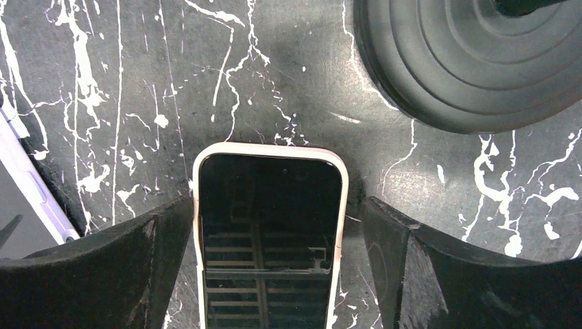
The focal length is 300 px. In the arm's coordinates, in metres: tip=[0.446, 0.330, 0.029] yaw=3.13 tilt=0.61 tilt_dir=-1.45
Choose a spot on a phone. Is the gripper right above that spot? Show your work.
Phone: pixel (272, 188)
Going straight down, the gripper lands at: (275, 202)
Offset right in the picture ~ -0.002 m
Offset up in the picture ~ 0.008 m
Picture right, in the arm's axes = (cos(yaw), sin(yaw)) = (cos(3.13), sin(3.13)) = (-1.000, 0.012)
Picture up, in the arm's axes = (-sin(yaw), cos(yaw)) = (-0.012, -1.000)
Move = offset right * picture right + offset up * picture up = -0.002 * (-1.000, 0.012) + 0.008 * (-0.012, -1.000) = (0.002, -0.008) m
New position = tip + move = (0.446, 0.330) + (0.002, -0.008) = (0.448, 0.322) m
Distance to move = sqrt(0.002**2 + (-0.008)**2) = 0.008 m
Lined up (within 0.02 m)? 0.008 < 0.02, so yes
